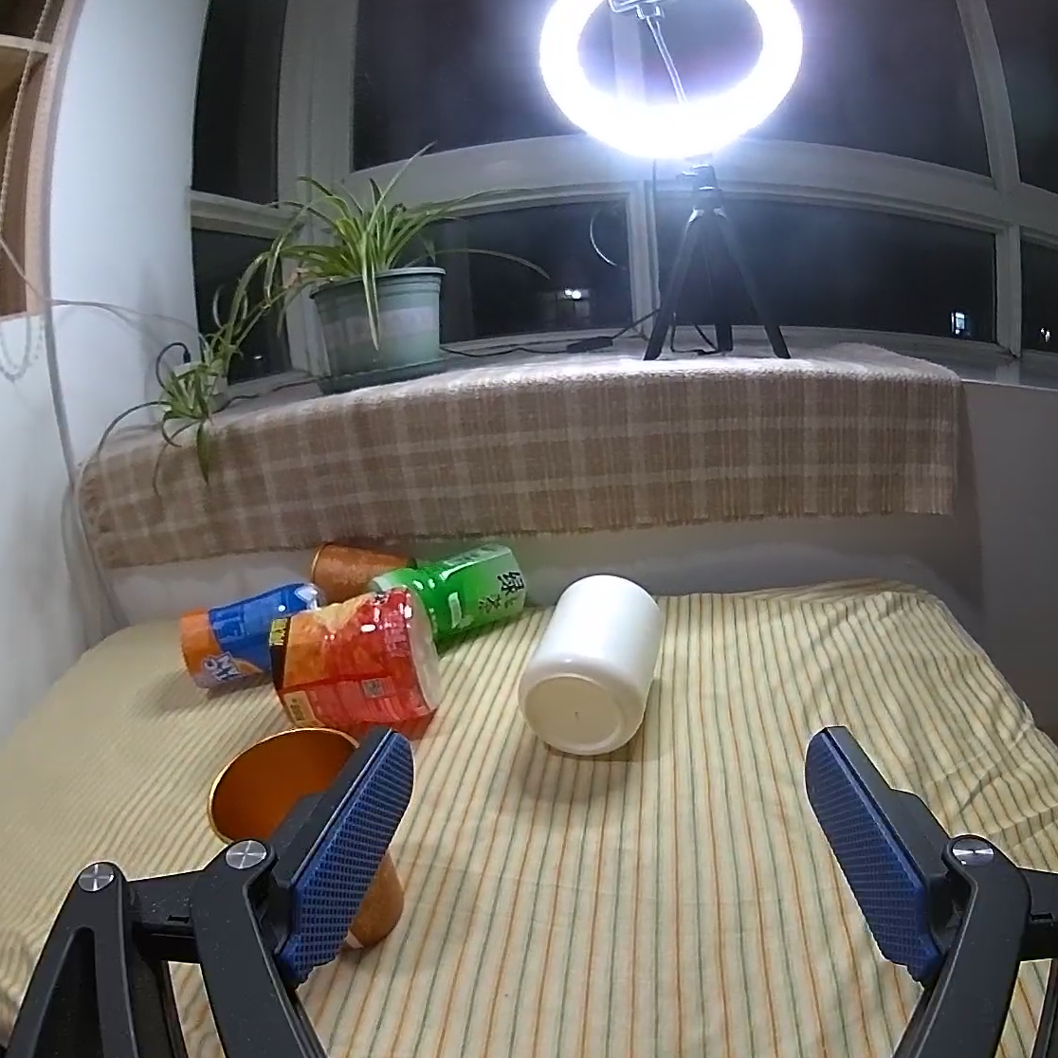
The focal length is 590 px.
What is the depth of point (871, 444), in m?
0.445
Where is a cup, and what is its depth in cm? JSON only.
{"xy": [291, 765], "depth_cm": 21.9}
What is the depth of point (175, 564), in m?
0.503
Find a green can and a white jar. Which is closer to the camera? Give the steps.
Green can: pixel (470, 590), depth ≈ 43.1 cm
White jar: pixel (586, 680), depth ≈ 29.1 cm
Depths: 29.1 < 43.1
Closer: white jar
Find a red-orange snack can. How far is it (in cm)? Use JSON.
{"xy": [355, 666], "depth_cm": 31.0}
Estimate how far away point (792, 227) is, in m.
1.039
